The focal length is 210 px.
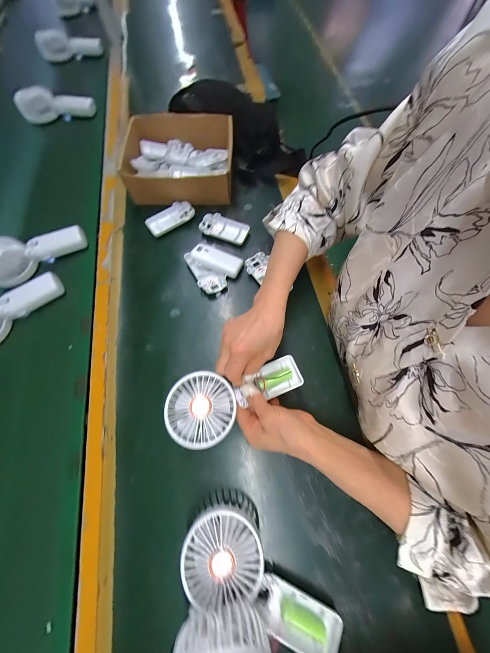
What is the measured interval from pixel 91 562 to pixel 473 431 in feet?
1.39

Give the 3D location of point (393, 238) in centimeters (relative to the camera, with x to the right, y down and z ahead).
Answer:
(15.6, -9.3, 22.2)

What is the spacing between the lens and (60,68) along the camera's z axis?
2.413 feet

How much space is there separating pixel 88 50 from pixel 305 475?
1.35 m

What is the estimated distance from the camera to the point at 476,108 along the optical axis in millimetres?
154

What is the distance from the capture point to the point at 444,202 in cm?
17.5

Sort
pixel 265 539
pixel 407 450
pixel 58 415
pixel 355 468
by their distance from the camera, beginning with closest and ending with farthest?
1. pixel 407 450
2. pixel 355 468
3. pixel 265 539
4. pixel 58 415

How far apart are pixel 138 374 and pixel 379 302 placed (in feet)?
1.11

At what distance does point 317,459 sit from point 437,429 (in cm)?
11.3

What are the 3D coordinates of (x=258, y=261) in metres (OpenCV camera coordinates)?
(0.026, -0.123, 0.396)

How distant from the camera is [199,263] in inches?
14.98

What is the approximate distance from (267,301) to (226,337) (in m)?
0.07

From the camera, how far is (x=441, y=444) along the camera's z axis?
18.2 cm

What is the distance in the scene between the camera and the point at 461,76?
0.15 metres

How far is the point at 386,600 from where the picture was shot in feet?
0.80

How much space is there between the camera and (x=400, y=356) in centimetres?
20.9

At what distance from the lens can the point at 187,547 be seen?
229 mm

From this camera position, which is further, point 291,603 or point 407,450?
point 291,603

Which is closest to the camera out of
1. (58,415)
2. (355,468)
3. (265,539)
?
(355,468)

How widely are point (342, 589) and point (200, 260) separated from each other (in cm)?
48.8

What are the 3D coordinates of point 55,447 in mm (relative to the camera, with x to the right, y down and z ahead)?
(-361, 230, 401)

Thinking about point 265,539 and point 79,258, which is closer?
point 265,539

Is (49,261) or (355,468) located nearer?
(355,468)
